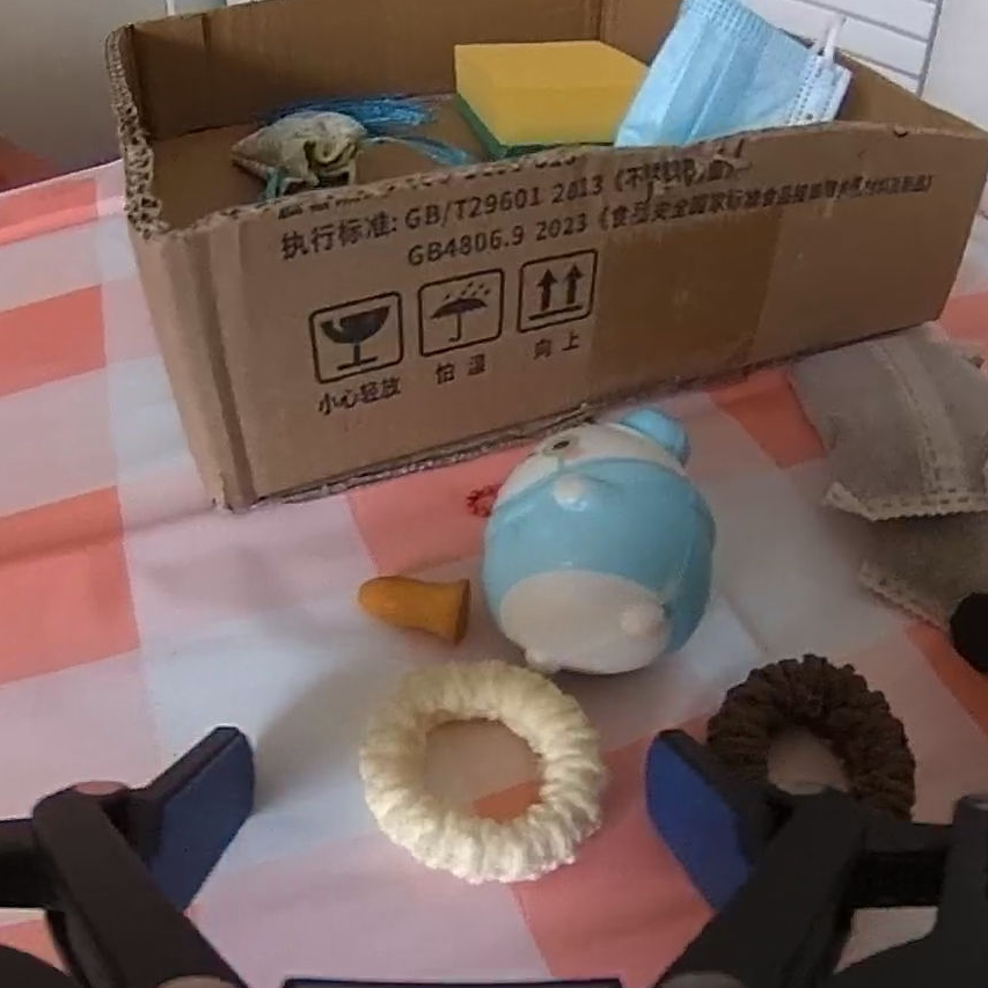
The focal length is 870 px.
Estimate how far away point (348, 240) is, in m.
0.16
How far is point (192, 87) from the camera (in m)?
0.33
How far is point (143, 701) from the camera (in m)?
0.17
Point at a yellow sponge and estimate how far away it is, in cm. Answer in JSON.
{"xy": [549, 80], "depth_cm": 29.3}
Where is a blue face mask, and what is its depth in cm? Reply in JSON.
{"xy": [740, 68], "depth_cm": 22.8}
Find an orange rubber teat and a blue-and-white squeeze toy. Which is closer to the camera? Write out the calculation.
Orange rubber teat: at (418, 607), depth ≈ 17.4 cm
Blue-and-white squeeze toy: at (595, 555), depth ≈ 14.6 cm
Comparison: 14.6 < 17.4
Answer: blue-and-white squeeze toy
